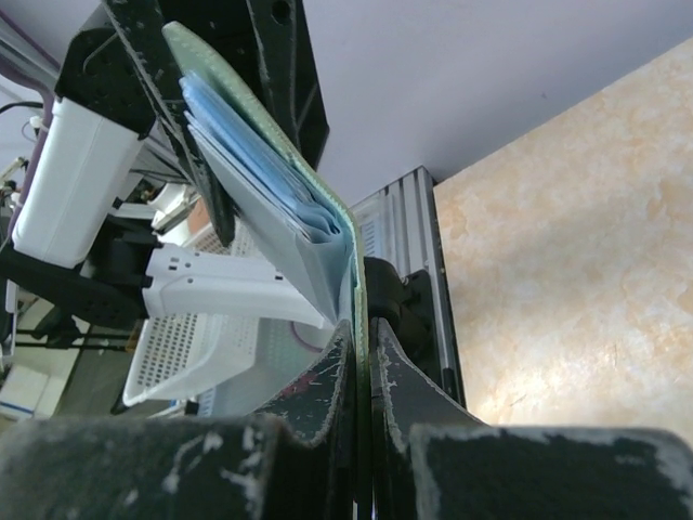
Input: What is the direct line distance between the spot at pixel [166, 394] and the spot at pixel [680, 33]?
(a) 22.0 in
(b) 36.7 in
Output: b
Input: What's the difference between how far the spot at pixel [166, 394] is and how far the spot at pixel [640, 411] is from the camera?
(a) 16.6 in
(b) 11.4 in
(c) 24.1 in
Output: a
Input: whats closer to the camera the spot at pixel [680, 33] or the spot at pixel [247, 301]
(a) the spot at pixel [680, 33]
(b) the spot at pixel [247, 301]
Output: b
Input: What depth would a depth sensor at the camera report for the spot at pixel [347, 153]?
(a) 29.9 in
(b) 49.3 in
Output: a
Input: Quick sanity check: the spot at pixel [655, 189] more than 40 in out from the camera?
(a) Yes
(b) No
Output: b
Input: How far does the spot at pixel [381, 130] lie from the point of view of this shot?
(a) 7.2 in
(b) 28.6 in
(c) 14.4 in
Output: b
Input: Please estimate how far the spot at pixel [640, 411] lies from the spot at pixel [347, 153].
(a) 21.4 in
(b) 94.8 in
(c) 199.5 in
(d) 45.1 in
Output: a
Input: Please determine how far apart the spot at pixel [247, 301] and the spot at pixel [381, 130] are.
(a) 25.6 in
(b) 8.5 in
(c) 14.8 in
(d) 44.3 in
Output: c
